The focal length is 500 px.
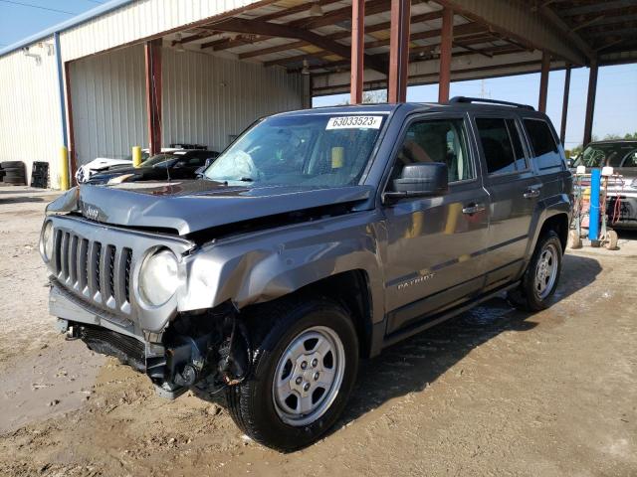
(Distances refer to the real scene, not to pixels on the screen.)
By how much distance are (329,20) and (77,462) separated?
1470 centimetres

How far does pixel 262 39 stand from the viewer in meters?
18.6

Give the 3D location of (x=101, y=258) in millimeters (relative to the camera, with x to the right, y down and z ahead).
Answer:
(-1113, 104, 2574)

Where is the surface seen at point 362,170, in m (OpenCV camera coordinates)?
(0.27, -0.42, 3.08)

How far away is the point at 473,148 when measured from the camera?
3.84 m

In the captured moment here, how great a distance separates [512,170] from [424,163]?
1585mm

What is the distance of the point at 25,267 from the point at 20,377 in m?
3.52

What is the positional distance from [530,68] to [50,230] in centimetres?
2082

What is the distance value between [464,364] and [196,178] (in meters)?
2.52

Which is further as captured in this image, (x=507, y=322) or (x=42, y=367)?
(x=507, y=322)

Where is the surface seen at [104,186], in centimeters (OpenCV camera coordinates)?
(-130, -32, 305)

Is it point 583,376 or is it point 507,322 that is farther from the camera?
point 507,322

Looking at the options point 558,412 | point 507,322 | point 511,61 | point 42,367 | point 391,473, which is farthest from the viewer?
point 511,61

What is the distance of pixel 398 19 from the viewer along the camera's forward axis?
9102 millimetres

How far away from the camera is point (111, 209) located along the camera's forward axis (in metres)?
2.67

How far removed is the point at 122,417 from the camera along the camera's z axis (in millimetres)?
3037

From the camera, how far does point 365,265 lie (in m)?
2.84

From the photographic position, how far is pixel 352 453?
2.68 meters

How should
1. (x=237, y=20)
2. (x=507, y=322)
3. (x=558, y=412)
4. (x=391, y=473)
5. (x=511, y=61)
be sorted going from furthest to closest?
(x=511, y=61) → (x=237, y=20) → (x=507, y=322) → (x=558, y=412) → (x=391, y=473)

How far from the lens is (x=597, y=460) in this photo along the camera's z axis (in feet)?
8.64

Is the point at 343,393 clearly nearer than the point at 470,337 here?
Yes

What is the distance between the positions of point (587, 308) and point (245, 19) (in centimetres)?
1325

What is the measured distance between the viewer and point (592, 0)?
13336 millimetres
